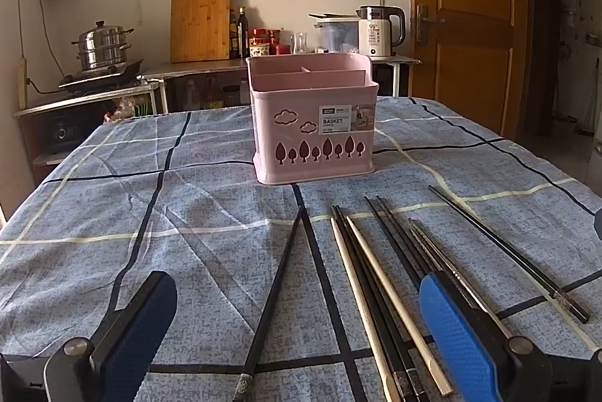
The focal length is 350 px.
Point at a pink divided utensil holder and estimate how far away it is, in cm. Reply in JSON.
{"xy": [311, 105], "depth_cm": 37.6}
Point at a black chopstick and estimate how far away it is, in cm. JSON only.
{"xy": [246, 380], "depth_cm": 17.1}
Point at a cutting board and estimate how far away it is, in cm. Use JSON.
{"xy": [199, 8], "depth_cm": 152.6}
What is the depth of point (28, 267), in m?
0.248
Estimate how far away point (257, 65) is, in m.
0.426
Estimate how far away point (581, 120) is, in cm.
283.8
